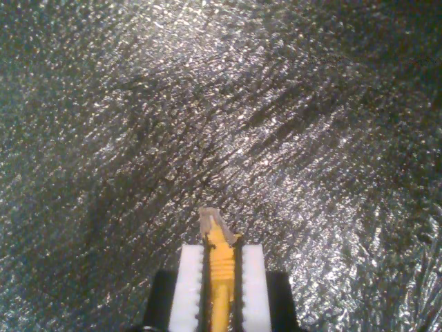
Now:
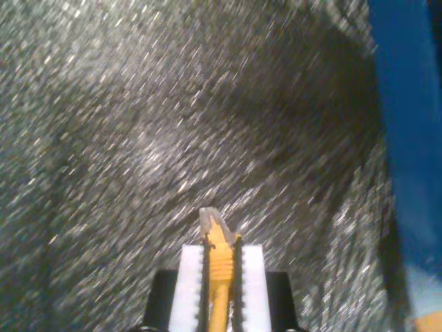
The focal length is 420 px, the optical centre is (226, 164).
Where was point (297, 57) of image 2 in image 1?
out of view
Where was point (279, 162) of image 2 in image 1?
[387, 63]
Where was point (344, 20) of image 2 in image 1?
out of view
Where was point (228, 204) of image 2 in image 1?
[326, 117]
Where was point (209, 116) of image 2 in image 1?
[299, 12]
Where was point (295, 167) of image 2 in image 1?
[408, 68]
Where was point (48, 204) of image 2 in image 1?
[126, 124]
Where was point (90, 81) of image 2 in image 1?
out of view
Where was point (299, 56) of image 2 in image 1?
out of view
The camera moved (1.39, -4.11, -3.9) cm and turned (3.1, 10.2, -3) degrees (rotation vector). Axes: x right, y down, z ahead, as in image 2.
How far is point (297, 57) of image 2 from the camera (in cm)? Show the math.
Match in image 1: out of view, so can't triangulate
Depth by eye ≈ 31.6 cm
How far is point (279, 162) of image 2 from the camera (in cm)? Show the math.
Match in image 1: (387, 63)
Lens distortion: small
With the camera's turn undone = (387, 63) rotated by (-3.1, -10.2, 3) degrees = (309, 97)
Disparity in y = 97 - 162 = -65 px
Pixels from centre = 97 - 164 = -67 px
Depth = (focal length · move down - pixels from centre · move ahead) / disparity = (420 · (-4.11) - (-67) · (-3.9)) / (-65) = (-1726.2 - 261.3) / (-65) = -1987.5 / (-65) = 30.6 cm
